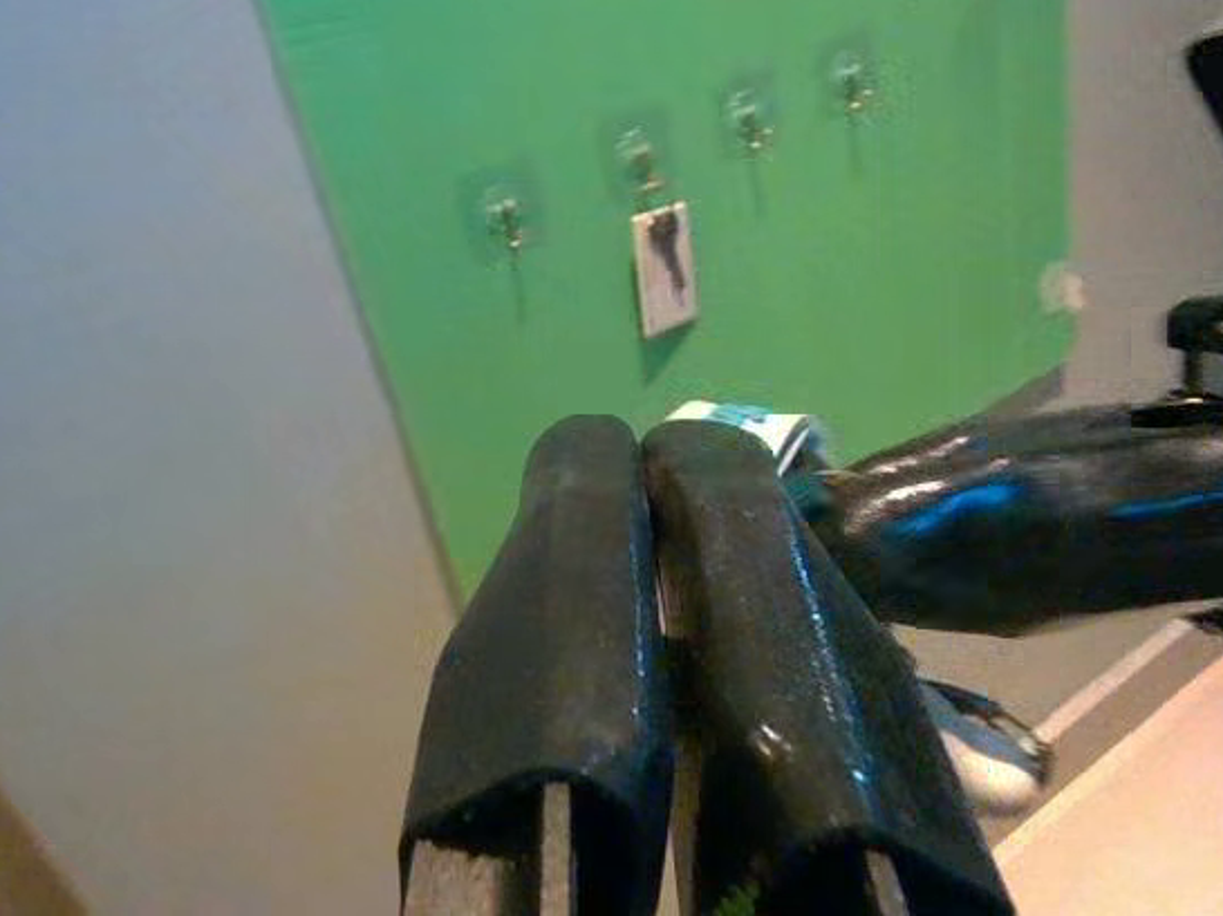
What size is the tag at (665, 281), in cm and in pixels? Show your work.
Actual size ~ 7.9 cm
Edges: (658, 209), (670, 327)
Size in the image = sqrt((670 - 658)**2 + (327 - 209)**2) = 119 px
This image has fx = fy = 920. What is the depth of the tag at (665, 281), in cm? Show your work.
Depth = focal length * actual size / size in the image = 920 * 7.9 / 119 = 61.1 cm
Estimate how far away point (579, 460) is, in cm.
8.8
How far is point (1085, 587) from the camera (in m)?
0.14
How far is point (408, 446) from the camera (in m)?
0.56
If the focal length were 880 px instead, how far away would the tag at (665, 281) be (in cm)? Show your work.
Depth = focal length * actual size / size in the image = 880 * 7.9 / 119 = 58.4 cm
